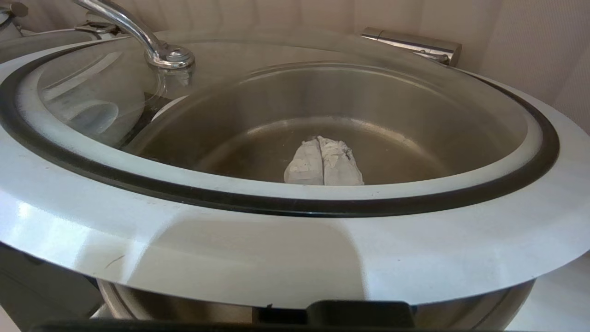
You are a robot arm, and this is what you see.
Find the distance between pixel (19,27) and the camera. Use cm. Looks like 72.0 cm.
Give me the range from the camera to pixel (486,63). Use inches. Looks like 12.3 in.
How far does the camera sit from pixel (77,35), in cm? The camera is 52.8 cm from pixel (77,35).
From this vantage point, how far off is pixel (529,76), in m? 0.297 m.
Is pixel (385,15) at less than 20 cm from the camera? nope
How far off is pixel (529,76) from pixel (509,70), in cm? Around 1.9 cm, point to point.
